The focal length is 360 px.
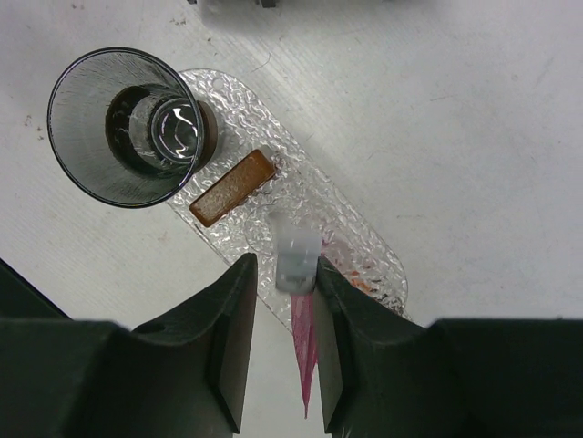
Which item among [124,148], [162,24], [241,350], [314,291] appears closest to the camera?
[241,350]

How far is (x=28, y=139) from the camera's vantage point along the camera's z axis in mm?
302

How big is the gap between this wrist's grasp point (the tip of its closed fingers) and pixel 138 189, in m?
0.115

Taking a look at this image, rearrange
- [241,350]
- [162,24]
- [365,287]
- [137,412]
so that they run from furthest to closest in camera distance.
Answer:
[365,287] > [162,24] > [241,350] > [137,412]

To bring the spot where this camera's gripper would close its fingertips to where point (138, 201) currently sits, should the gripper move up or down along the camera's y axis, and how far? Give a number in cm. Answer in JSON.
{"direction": "up", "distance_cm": 2.8}

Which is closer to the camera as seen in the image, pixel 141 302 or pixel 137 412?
pixel 137 412

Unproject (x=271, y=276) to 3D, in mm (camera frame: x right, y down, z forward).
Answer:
(-16, 53, 325)

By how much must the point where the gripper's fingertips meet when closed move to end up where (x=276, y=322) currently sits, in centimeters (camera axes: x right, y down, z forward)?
(-0.9, 8.0, 18.9)

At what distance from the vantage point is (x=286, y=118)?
0.294 meters

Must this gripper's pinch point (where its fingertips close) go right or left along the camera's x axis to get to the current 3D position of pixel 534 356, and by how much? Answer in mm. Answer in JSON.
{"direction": "right", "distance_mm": 25}

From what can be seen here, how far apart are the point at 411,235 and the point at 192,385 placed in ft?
0.943

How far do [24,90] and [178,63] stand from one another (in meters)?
0.132

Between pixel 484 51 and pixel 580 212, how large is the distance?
0.163 m

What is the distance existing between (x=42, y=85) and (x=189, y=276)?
201 mm

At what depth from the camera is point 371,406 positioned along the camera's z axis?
0.198 ft

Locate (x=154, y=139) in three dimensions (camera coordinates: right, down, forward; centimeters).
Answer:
(-10.7, -6.2, 28.3)

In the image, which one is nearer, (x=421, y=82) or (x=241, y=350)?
(x=241, y=350)

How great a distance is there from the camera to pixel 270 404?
36.0 cm

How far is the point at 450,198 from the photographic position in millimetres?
307

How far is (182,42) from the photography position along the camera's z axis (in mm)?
282

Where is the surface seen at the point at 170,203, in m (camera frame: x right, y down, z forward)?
(-0.103, -0.012, 0.311)

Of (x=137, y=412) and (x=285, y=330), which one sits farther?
(x=285, y=330)

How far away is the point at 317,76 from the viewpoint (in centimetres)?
28.6

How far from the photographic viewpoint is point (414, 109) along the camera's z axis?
0.291 metres

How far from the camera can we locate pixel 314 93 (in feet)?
0.948

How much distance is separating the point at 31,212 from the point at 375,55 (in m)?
0.326

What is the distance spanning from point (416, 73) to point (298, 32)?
99 mm
